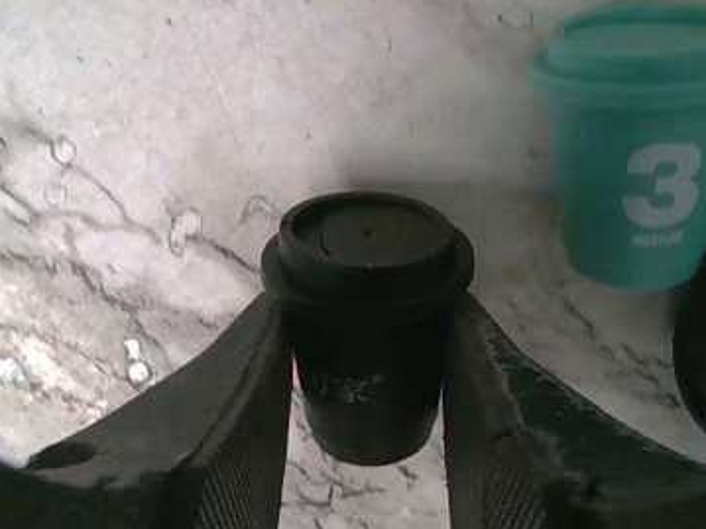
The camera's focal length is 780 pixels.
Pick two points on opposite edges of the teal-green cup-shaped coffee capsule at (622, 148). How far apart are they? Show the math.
Physical size ≈ 4.8 cm
Endpoints: (582, 271), (670, 2)
Size in the image = √((670 − 582)² + (271 − 2)²) = 283 px
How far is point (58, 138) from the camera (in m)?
0.147
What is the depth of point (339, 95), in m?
0.146
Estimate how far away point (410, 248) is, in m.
0.126
